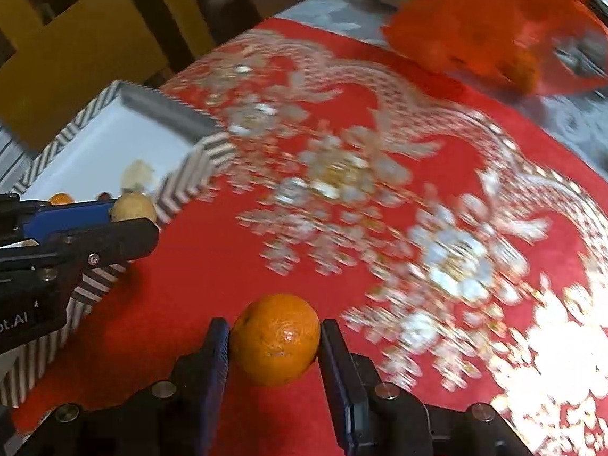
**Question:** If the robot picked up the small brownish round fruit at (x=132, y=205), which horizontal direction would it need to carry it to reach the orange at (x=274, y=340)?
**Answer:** right

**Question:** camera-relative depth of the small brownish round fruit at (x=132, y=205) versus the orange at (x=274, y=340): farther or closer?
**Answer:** farther

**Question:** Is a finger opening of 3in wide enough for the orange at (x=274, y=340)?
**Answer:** yes

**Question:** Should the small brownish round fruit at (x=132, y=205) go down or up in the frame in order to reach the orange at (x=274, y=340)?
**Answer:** down

